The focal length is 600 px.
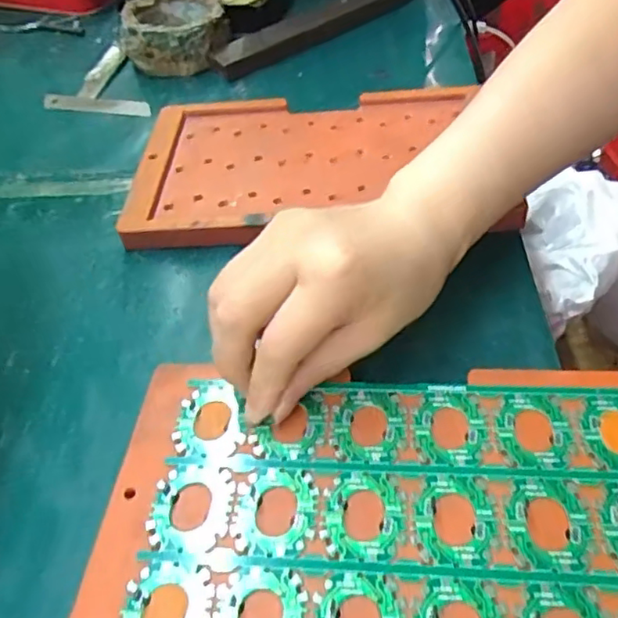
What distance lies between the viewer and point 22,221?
393 millimetres

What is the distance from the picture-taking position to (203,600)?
0.22 metres

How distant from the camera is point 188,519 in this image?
0.24 meters

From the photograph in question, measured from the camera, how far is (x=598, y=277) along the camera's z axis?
2.118 ft

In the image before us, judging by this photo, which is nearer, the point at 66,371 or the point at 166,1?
the point at 66,371

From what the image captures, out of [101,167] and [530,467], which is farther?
[101,167]

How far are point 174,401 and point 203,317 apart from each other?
0.210 feet

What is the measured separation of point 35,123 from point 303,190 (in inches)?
9.30

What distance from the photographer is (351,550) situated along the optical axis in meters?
0.22

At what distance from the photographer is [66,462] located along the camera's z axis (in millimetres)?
278

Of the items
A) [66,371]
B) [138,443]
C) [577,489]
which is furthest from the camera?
[66,371]

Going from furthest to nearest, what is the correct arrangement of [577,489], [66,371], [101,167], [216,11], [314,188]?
[216,11] > [101,167] > [314,188] > [66,371] > [577,489]

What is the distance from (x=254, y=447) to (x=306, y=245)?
89 millimetres

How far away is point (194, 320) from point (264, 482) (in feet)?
0.37

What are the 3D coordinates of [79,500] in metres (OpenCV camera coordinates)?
(-0.098, 0.082, 0.262)

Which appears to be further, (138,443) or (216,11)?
(216,11)

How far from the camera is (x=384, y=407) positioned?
26.1cm

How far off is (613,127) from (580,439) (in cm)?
18.7

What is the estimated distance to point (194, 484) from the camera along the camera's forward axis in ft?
0.81

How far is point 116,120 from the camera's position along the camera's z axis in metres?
0.46

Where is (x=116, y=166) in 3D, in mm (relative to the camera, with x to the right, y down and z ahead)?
(-134, -100, 426)

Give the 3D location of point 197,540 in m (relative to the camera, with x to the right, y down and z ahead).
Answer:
(-0.042, 0.088, 0.231)

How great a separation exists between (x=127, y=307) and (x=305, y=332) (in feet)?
0.47
